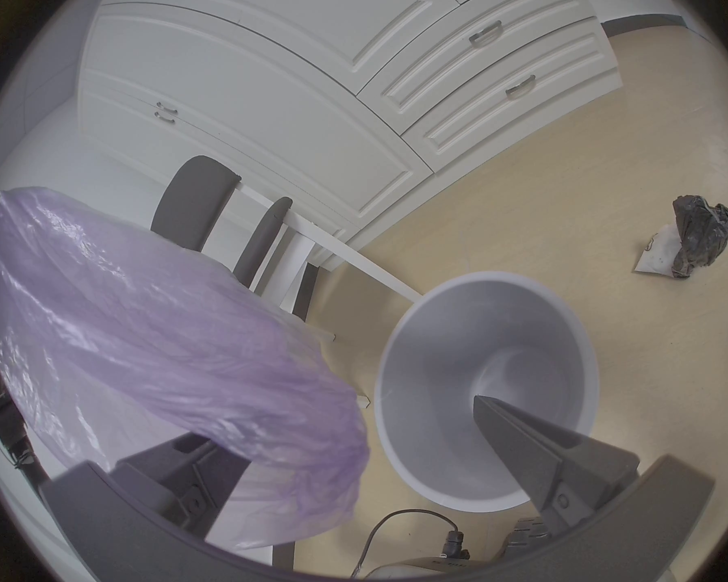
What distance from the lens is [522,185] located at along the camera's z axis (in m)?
0.451

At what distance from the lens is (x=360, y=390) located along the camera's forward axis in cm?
62.3

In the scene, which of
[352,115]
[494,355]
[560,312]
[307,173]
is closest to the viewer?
[560,312]

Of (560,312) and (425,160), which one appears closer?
(560,312)

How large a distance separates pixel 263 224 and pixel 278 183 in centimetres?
58.0

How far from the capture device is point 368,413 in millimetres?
557

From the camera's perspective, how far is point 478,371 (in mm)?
346

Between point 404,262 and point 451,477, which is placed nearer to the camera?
point 451,477

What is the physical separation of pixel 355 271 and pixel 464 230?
0.552 m

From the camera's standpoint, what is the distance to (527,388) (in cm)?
27.9

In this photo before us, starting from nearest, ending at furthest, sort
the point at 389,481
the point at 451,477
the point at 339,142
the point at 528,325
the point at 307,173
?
1. the point at 451,477
2. the point at 528,325
3. the point at 389,481
4. the point at 339,142
5. the point at 307,173

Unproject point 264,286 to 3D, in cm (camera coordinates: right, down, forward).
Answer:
(-17.6, -0.8, 35.6)

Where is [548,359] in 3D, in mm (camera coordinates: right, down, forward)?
(291, 107, 252)

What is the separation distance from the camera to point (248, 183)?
758mm

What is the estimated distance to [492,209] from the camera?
20.09 inches

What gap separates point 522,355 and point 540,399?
0.273 ft

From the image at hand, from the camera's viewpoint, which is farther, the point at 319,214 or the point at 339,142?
the point at 319,214

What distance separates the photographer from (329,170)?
70.9cm

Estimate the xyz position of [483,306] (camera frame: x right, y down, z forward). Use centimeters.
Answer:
(14.6, 1.8, 23.6)

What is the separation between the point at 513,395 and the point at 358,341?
52.6cm

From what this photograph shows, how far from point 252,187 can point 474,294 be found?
0.919 meters

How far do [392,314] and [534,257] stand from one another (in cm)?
42.9

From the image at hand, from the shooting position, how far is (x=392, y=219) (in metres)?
0.887
